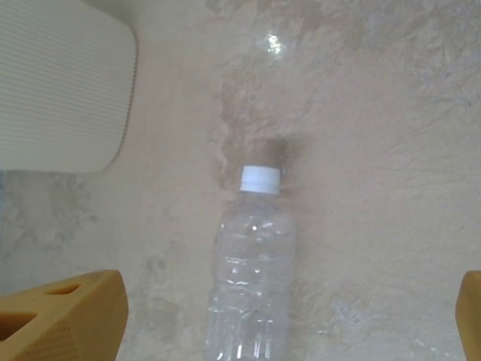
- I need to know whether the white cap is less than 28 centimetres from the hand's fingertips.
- Yes
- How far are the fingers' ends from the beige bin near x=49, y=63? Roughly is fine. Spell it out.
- Forty-one centimetres
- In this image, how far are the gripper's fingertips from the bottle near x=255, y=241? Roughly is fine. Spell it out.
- Twenty-two centimetres
